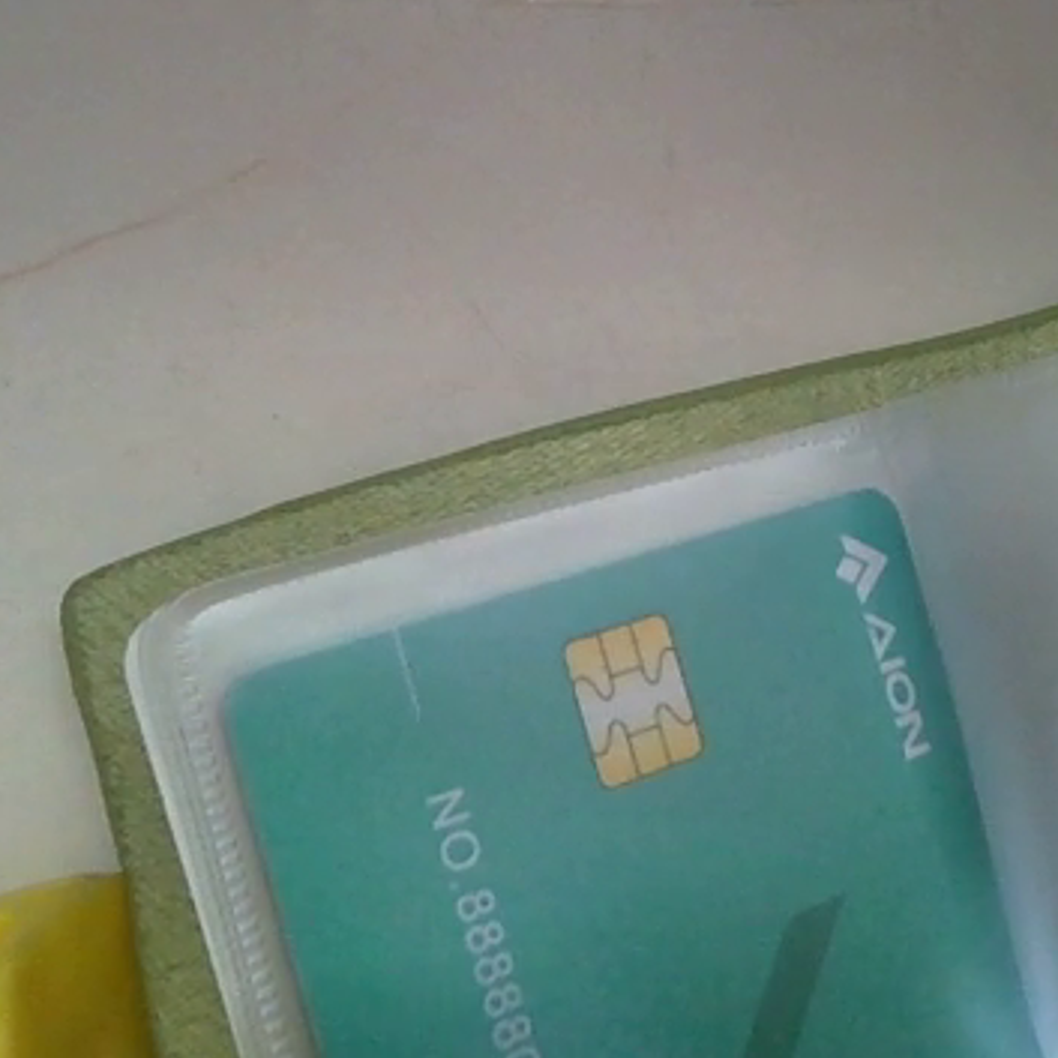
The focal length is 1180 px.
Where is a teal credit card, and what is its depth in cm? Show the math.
Position in the image: (627, 861)
Edge pixels: (316, 1039), (984, 848)
Span in the image = √((984 − 316)² + (1039 − 848)²) = 695 px
Physical span ≈ 5.4 cm
Depth = focal length × physical span / span in the image = 1180 × 5.4 / 695 = 9.2 cm
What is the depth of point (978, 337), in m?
0.113
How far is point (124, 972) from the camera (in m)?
0.091
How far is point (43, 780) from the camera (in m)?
0.094
